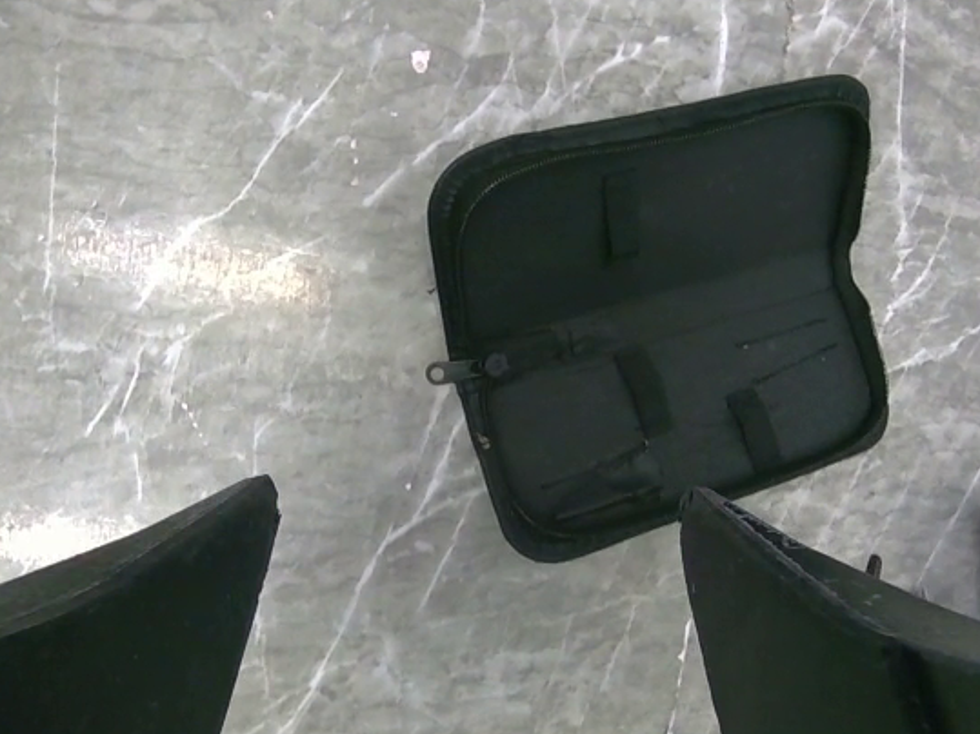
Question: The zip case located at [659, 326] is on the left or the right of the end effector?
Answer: right

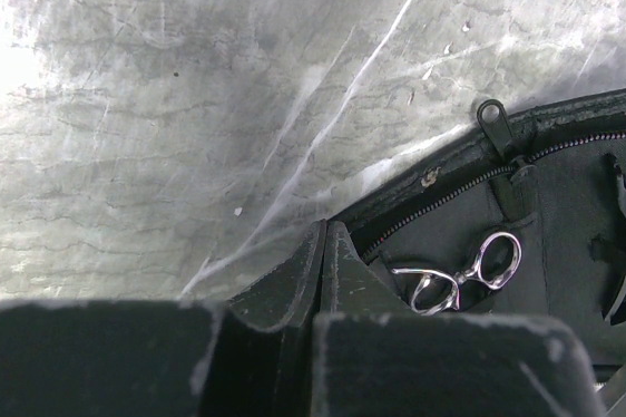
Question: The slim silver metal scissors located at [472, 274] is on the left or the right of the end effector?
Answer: right

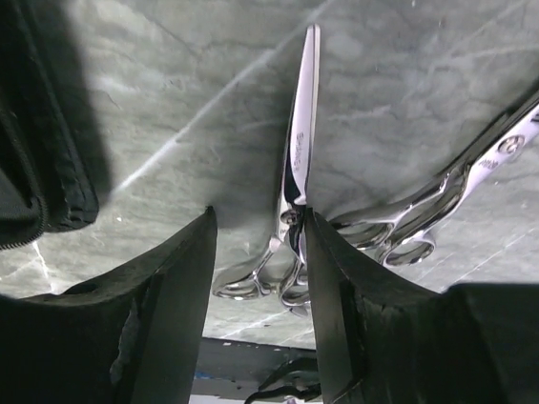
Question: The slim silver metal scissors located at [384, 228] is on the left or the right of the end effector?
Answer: right

